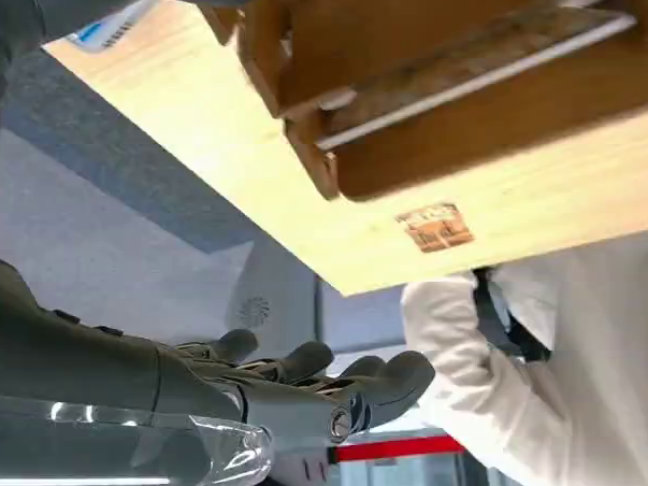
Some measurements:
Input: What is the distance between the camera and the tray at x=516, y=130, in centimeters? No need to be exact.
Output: Depth: 14 centimeters.
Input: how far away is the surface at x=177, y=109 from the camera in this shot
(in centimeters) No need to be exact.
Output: 31 centimeters or so.
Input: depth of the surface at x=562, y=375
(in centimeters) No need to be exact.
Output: Close to 66 centimeters.
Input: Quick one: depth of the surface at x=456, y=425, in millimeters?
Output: 655 millimeters, roughly.
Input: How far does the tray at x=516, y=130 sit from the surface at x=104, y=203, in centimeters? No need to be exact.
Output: Somewhere around 182 centimeters.
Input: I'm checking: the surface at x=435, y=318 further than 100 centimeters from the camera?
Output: Nope
